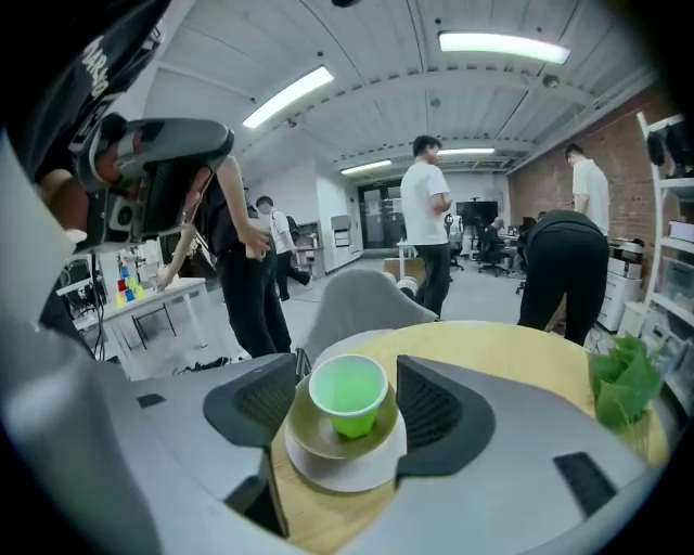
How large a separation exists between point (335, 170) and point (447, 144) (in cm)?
277.7

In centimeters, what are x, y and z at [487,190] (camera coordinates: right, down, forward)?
(401.2, -240.0, 342.8)

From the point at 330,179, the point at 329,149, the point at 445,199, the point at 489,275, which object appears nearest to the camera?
the point at 445,199

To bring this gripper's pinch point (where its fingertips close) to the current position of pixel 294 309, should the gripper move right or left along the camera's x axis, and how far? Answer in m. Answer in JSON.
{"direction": "left", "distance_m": 0.710}

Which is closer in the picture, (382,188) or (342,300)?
(342,300)

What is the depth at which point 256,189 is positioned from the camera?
4026mm

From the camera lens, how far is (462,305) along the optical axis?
1814 millimetres

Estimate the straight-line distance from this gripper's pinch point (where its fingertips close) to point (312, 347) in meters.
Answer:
0.436

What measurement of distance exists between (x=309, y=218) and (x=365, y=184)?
2.691m

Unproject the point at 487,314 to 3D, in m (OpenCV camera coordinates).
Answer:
(1.628, 0.452, 1.495)

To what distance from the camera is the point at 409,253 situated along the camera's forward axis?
315.0 cm

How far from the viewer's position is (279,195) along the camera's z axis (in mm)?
3831

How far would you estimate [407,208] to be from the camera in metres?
1.183

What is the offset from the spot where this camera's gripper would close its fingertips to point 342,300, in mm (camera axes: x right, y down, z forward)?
(-4, 46, 524)

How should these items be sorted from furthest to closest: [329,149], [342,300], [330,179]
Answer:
[330,179], [329,149], [342,300]

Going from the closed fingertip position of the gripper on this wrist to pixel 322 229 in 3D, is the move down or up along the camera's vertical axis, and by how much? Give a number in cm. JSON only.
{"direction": "up", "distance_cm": 112.1}

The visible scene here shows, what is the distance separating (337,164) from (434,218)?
380.8cm

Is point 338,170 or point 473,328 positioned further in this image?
point 338,170

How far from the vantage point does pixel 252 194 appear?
4.112m

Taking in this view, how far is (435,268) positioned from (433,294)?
21.3 centimetres

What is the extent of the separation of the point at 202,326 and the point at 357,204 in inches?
206.91

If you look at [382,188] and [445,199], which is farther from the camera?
[382,188]

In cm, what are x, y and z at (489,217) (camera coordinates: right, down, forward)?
(405.7, -162.9, 356.2)

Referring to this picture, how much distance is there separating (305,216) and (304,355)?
12.254 feet

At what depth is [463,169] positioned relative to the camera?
3.458 meters

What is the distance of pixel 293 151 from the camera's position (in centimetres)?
295.9

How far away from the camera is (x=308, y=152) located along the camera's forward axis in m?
3.108
